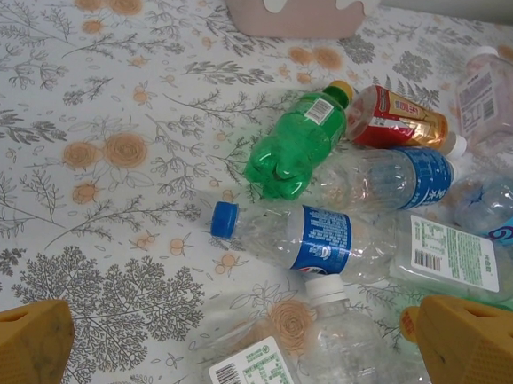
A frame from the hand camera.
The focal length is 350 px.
Q1. If you're looking at the blue cap @ [225, 212] in the image and want to look at the blue label @ [326, 240] next, which way do you shift your gaze, left or right?
A1. right

Q2. Which way in the image would the blue cap @ [225, 212] need to slide to cover the white cap @ [324, 289], right or left?
A2. right

Q3. Which sideways error, left or right from the camera's view, does the blue label @ [326, 240] have when the gripper is the reference?
A3. right

